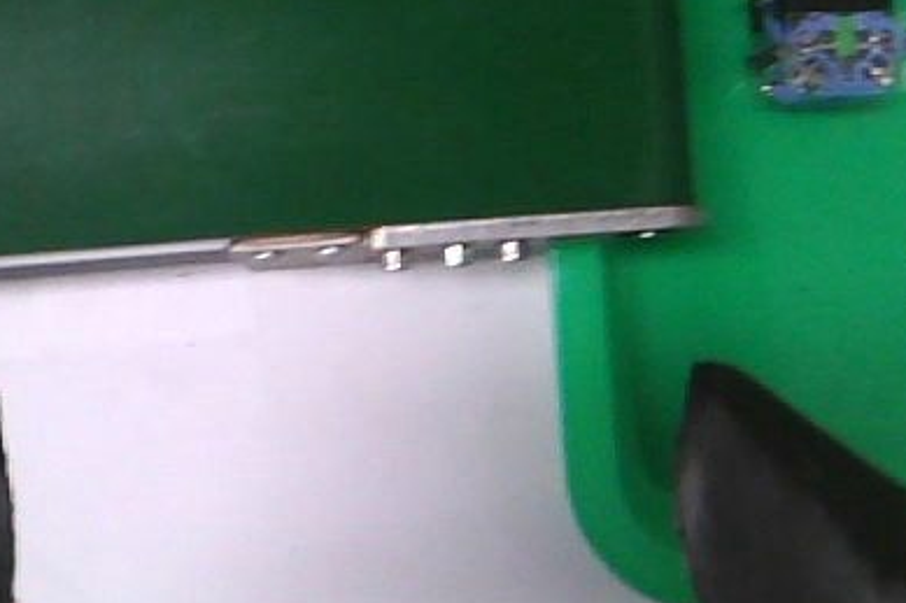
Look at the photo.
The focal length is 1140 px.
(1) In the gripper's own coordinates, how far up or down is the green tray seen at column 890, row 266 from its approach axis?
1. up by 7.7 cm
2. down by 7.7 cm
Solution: 2
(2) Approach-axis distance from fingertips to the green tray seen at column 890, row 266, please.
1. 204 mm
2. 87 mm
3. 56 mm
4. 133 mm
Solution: 1
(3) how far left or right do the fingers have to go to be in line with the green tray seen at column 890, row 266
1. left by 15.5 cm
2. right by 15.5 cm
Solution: 2
